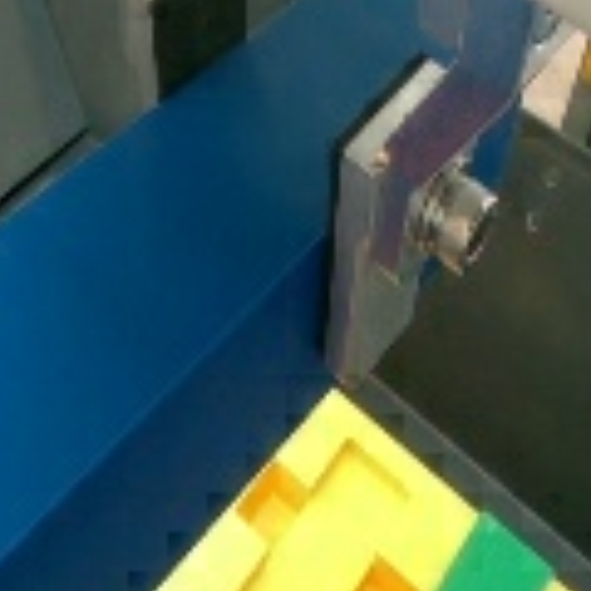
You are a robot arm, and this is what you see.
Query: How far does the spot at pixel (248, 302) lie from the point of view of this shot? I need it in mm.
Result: 121 mm
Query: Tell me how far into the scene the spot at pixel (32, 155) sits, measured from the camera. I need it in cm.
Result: 55.9 cm
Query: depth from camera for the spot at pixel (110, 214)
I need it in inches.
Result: 5.1 in
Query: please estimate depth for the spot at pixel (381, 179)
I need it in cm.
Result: 12.1 cm
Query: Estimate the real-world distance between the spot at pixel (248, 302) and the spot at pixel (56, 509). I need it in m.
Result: 0.039 m
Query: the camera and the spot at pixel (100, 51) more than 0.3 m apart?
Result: yep
